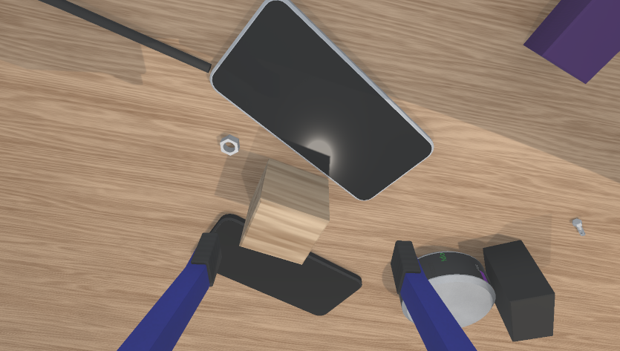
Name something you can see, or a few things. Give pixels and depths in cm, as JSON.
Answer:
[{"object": "can", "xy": [458, 285], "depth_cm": 30.2}, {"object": "phone", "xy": [318, 101], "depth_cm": 23.2}, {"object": "bolt", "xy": [578, 226], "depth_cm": 29.6}, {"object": "box", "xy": [520, 291], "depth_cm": 28.0}, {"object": "block", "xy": [286, 212], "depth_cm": 23.5}, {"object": "nut", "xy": [227, 148], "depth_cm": 26.3}]

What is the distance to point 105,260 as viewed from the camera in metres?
0.348

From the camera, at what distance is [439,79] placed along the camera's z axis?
0.230 meters

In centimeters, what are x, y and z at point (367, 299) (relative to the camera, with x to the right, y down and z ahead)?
(6.2, 13.5, 37.6)

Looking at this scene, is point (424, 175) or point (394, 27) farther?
point (424, 175)

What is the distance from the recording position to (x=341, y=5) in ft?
0.673

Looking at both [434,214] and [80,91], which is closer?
[80,91]

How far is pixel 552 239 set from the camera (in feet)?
1.032

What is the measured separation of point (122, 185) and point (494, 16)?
0.298m

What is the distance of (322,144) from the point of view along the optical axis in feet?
0.827

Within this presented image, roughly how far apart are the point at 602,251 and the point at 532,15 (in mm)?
248

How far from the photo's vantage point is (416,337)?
41.8 cm

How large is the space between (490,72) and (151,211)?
11.35 inches

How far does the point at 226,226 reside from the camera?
0.998 feet

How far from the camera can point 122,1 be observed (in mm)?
207

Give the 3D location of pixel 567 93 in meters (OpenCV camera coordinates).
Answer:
(0.174, -0.055, 0.233)

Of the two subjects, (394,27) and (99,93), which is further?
(99,93)

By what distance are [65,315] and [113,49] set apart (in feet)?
1.150
